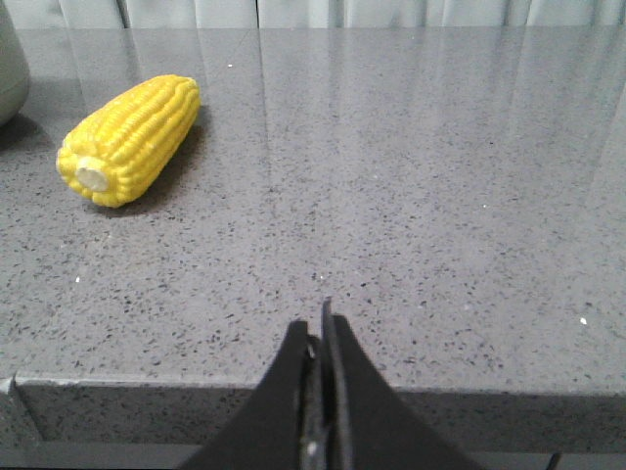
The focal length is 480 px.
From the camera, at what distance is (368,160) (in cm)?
33.6

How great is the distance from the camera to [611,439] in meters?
0.18

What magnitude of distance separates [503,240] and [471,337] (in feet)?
0.25

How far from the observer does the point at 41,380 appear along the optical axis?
180 millimetres

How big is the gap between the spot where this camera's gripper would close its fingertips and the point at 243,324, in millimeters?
93

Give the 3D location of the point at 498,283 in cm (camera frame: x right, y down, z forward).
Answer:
(8.7, 2.7, 22.3)

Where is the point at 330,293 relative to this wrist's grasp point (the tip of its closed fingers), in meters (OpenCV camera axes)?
(0.006, 0.000, 0.102)

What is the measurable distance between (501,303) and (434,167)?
0.433ft

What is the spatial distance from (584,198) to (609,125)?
133 millimetres

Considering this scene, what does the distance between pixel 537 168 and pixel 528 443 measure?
193 millimetres

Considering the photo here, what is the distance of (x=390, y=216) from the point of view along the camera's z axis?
0.27 metres

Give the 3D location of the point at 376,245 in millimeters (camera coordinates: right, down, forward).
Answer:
(34, 11, 250)

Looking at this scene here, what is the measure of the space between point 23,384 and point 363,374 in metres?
0.15

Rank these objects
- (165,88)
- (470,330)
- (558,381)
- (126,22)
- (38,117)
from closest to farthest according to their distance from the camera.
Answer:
(558,381)
(470,330)
(165,88)
(38,117)
(126,22)

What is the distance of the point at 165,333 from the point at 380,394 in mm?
140

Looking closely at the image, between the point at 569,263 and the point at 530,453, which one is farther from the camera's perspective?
the point at 569,263

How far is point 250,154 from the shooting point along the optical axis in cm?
34.7

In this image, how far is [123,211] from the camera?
0.28m

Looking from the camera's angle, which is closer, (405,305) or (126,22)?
(405,305)

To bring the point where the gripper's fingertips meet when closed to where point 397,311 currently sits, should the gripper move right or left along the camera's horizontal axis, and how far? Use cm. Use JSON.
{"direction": "right", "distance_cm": 3.5}

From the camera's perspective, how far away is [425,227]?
0.864 feet

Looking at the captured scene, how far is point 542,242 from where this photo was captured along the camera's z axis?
0.25m

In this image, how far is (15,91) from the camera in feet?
1.20

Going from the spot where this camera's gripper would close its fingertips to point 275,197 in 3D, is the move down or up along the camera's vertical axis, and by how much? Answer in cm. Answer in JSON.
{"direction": "up", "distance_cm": 4.8}

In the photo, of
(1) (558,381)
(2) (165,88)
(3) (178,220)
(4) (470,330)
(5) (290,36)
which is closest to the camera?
(1) (558,381)

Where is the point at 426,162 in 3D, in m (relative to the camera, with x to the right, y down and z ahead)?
(0.081, -0.042, 0.332)

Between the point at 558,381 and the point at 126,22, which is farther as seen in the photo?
the point at 126,22
